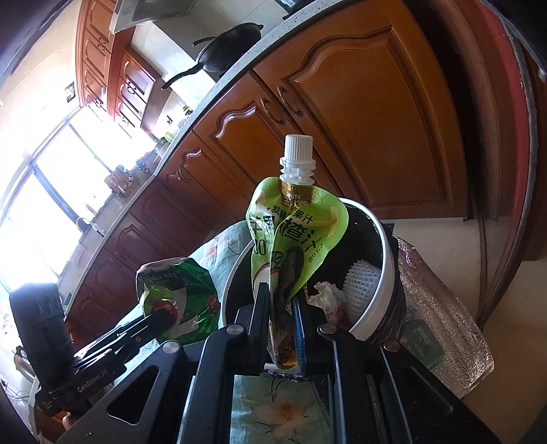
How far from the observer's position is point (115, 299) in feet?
4.032

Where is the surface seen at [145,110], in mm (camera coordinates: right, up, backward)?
(-1099, 1021, -1240)

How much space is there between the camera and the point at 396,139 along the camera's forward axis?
1.510 ft

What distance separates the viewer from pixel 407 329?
0.927 feet

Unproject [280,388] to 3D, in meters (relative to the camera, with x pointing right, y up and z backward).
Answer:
(0.002, -0.167, -0.183)

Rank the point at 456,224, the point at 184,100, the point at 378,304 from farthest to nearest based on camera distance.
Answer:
the point at 184,100 > the point at 456,224 > the point at 378,304

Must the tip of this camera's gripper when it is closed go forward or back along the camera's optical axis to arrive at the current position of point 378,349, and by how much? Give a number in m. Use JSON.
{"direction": "back", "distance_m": 0.061}

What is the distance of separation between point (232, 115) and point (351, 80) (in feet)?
1.432

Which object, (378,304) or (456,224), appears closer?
(378,304)

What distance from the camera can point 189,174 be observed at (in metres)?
1.171

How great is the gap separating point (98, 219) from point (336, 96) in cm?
216.3

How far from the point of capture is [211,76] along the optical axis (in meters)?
0.831

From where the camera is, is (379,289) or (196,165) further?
(196,165)

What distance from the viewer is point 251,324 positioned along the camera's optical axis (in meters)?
0.085

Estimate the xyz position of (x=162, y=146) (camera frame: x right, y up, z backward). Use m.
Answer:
(-1.003, 0.761, -1.496)

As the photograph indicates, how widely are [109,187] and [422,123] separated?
230.3 cm

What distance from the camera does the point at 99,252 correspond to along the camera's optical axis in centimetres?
116.9

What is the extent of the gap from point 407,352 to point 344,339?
0.090ft

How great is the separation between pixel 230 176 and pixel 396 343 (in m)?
1.029

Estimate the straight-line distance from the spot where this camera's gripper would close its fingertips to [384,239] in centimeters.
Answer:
9.8

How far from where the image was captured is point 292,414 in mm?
161

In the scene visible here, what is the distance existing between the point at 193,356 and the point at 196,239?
179.7 centimetres

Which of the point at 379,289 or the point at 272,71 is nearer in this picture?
the point at 379,289

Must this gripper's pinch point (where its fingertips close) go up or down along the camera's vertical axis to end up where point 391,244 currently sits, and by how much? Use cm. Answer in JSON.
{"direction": "up", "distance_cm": 2.8}

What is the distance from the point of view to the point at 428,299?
341mm

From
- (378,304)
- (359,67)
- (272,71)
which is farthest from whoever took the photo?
(272,71)

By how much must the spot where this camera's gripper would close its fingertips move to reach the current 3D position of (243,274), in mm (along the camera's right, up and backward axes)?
(-49, -17, -149)
